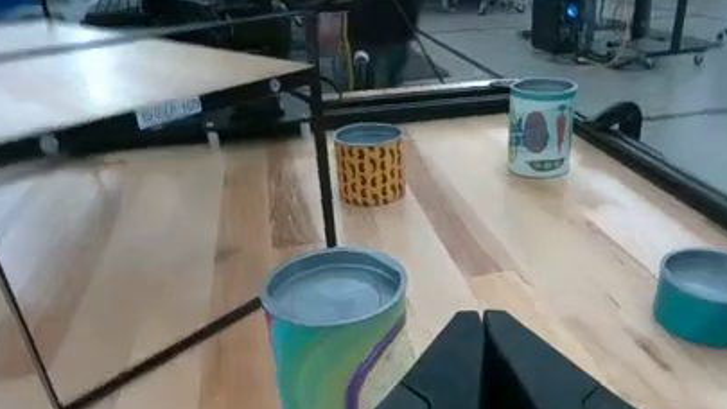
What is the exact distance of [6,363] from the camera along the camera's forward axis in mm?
366

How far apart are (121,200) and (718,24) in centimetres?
566.0

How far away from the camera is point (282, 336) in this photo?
0.803ft

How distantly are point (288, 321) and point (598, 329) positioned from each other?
0.209 m

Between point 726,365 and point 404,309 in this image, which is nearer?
point 404,309

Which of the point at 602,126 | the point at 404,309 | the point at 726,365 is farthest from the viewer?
the point at 602,126

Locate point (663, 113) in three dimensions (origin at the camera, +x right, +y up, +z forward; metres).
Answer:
(1.841, 0.561, 3.392)

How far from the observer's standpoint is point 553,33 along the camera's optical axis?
463.9cm

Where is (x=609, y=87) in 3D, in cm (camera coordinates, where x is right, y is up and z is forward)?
(171.7, 82.3, 390.9)

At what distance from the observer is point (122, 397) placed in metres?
0.331

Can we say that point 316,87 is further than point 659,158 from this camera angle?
No

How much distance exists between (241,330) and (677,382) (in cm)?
26.4

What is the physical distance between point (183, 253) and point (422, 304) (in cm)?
20.3

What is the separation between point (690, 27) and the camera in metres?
4.870

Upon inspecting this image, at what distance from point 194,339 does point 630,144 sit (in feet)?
1.568

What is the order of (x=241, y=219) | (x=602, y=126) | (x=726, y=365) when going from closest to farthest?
(x=726, y=365), (x=241, y=219), (x=602, y=126)

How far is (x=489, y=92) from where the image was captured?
81.4 centimetres

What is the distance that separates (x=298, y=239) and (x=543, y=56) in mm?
4499

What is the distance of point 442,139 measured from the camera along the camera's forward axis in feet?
2.266

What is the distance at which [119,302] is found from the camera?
1.370 feet

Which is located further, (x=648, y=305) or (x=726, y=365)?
(x=648, y=305)

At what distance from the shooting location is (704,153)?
2.829 m

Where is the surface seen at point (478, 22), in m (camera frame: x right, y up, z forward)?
(1.043, 1.635, 5.210)
